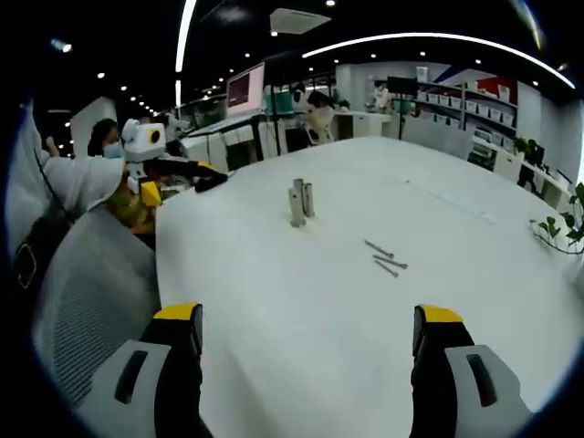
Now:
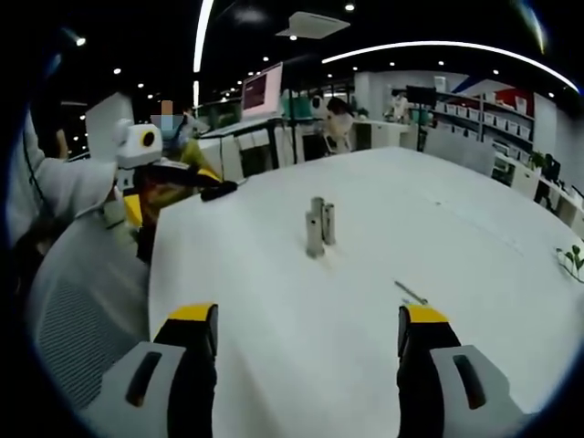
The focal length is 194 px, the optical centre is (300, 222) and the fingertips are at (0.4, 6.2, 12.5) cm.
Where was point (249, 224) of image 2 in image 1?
[241, 208]
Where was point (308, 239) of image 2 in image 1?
[291, 212]
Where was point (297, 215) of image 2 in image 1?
[282, 195]
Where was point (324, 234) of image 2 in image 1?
[305, 208]
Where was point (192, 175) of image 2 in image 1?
[194, 167]
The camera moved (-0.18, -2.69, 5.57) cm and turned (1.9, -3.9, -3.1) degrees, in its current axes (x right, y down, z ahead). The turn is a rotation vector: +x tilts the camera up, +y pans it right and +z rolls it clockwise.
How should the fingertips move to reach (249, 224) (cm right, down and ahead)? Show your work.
Same point in image 1: (241, 208)
Lens distortion: too large to triangulate
Estimated depth ~ 35.5 cm
Right of the camera ~ -9.6 cm
Down from the camera ~ 0.5 cm
From the fingertips = (right, down, depth) - fingertips = (-9.6, 0.5, 35.5) - (0.4, 6.2, 12.5) = (-10.0, -5.7, 23.0) cm
Between the fingers? no
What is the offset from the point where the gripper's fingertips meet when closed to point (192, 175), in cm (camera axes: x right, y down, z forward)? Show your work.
Same point in image 1: (194, 167)
Lens distortion: too large to triangulate
Estimated depth ~ 26.9 cm
Right of the camera ~ -17.3 cm
Down from the camera ~ -7.5 cm
From the fingertips = (right, down, depth) - fingertips = (-17.3, -7.5, 26.9) - (0.4, 6.2, 12.5) = (-17.7, -13.7, 14.4) cm
Between the fingers? no
